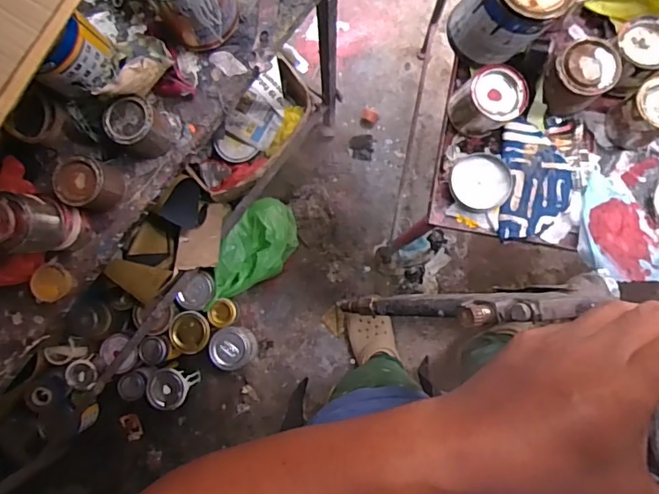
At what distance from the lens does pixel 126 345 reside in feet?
3.949

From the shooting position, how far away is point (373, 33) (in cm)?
139.0

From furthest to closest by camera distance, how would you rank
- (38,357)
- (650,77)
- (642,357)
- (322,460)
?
(38,357) > (650,77) > (322,460) > (642,357)

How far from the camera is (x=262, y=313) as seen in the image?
53.17 inches

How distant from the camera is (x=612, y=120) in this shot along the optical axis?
0.699m

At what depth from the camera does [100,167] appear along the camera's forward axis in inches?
24.45

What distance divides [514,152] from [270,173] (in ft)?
2.100

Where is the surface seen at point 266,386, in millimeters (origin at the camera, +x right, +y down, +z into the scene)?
(-172, 369, 1347)

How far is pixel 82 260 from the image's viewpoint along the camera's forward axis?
2.229 feet

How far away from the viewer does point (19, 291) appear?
2.201 ft

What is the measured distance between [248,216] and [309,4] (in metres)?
0.628

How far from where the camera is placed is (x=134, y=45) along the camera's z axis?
2.116ft

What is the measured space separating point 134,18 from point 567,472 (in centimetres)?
74.4

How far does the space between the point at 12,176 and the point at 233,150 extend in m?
0.590

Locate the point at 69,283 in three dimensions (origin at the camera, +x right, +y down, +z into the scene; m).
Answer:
(-0.366, 0.050, 0.676)

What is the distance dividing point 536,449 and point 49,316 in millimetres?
645

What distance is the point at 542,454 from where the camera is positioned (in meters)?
0.276

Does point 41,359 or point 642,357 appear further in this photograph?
point 41,359

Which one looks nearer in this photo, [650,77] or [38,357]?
[650,77]

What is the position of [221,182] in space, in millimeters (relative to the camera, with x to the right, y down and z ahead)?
(-269, -160, 1216)

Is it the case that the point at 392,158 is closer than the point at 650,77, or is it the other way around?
the point at 650,77

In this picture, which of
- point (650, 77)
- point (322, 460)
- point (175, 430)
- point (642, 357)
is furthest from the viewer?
point (175, 430)

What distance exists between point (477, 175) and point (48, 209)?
1.826 ft
